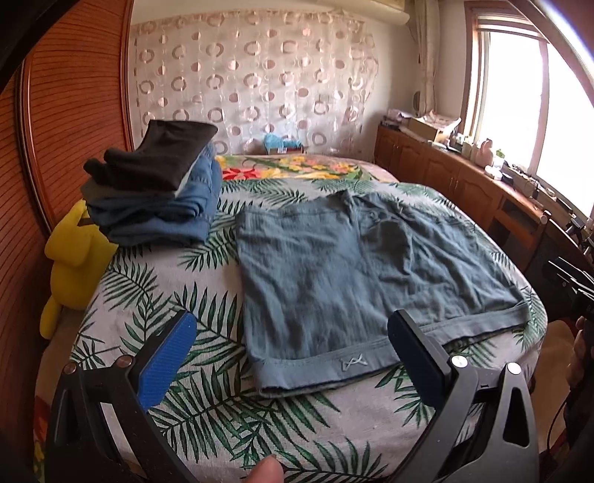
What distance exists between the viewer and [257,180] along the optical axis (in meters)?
0.46

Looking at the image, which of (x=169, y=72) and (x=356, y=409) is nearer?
(x=356, y=409)

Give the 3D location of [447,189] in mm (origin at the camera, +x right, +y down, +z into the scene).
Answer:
(1099, -427, 1307)

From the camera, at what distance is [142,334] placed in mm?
177

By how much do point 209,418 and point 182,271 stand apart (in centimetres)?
17.0

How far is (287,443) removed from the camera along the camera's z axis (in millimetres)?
121

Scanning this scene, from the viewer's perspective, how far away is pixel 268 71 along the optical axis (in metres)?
1.52

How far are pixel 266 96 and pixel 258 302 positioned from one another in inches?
79.28

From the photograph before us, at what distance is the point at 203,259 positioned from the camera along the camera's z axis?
266 mm

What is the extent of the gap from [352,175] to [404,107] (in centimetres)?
148.1

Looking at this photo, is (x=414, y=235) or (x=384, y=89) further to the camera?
(x=384, y=89)

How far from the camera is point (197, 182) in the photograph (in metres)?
0.28

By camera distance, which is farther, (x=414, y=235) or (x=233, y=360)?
(x=414, y=235)

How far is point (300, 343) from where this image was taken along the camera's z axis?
7.24 inches

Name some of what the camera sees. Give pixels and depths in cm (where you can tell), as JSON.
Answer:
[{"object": "wooden wardrobe", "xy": [67, 123]}, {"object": "yellow plush toy", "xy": [74, 256]}, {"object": "leaf-print bedspread", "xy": [208, 401], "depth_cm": 14.1}]

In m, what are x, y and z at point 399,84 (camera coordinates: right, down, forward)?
(1.092, -1.672, 1.678)

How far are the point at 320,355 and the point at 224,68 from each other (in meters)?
2.12

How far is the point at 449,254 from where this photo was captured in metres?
0.29
